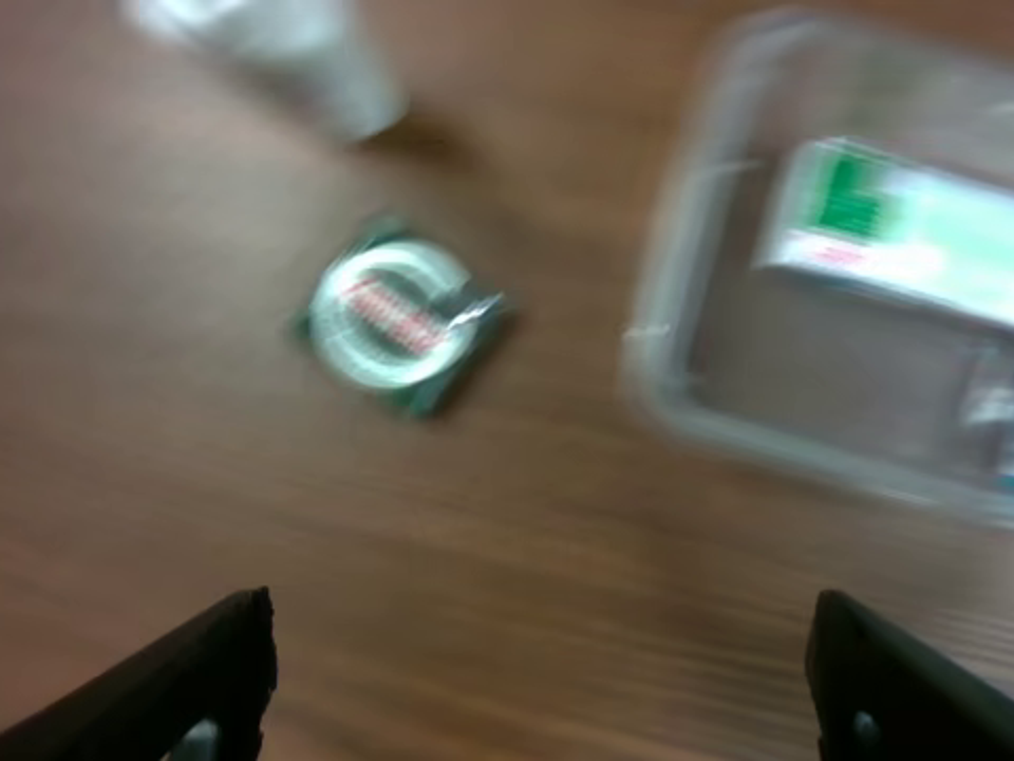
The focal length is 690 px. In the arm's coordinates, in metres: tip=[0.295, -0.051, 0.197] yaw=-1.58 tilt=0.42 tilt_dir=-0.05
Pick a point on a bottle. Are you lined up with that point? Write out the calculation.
Bottle: at (294, 43)
Going straight down, the gripper lands at: (536, 441)
Gap right in the image ≈ -0.074 m
Gap up in the image ≈ 0.132 m
Image right, in the arm's axes = (cos(yaw), sin(yaw)) = (cos(-1.58), sin(-1.58)) = (-0.009, -1.000)
Image up, in the arm's axes = (-sin(yaw), cos(yaw)) = (1.000, -0.009)
Move = gap right · image right + gap up · image up = -0.074 · (-0.009, -1.000) + 0.132 · (1.000, -0.009) = (0.133, 0.073) m
Goal = tip + move = (0.295, -0.051) + (0.133, 0.073) = (0.428, 0.022) m
Length of the move = √(0.133² + 0.073²) = 0.152 m
Lined up (within 0.02 m)? 0.152 ≥ 0.02, so no
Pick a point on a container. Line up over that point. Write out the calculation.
Container: at (833, 379)
Going straight down, the gripper lands at: (536, 441)
Gap right in the image ≈ 0.133 m
Gap up in the image ≈ 0.029 m
Image right, in the arm's axes = (cos(yaw), sin(yaw)) = (cos(-1.58), sin(-1.58)) = (-0.009, -1.000)
Image up, in the arm's axes = (-sin(yaw), cos(yaw)) = (1.000, -0.009)
Move = gap right · image right + gap up · image up = 0.133 · (-0.009, -1.000) + 0.029 · (1.000, -0.009) = (0.028, -0.133) m
Goal = tip + move = (0.295, -0.051) + (0.028, -0.133) = (0.323, -0.184) m
Length of the move = √(0.028² + (-0.133)²) = 0.136 m
Lined up to begin with (within 0.02 m)? 0.136 ≥ 0.02, so no
